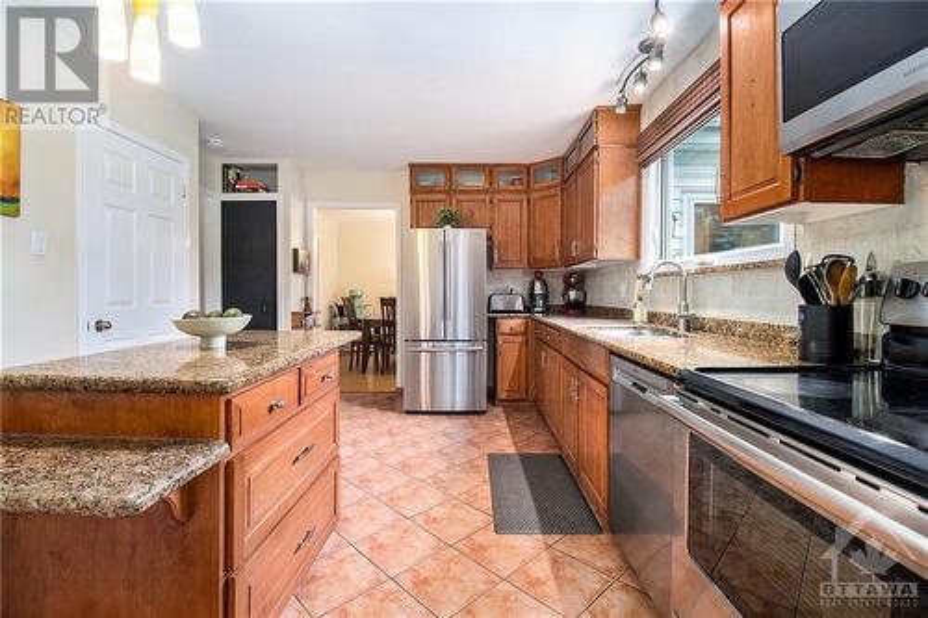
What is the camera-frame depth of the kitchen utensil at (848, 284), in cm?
129.3
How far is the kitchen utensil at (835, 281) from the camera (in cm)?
131.2
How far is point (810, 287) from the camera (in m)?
1.364
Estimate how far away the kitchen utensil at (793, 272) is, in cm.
142.7
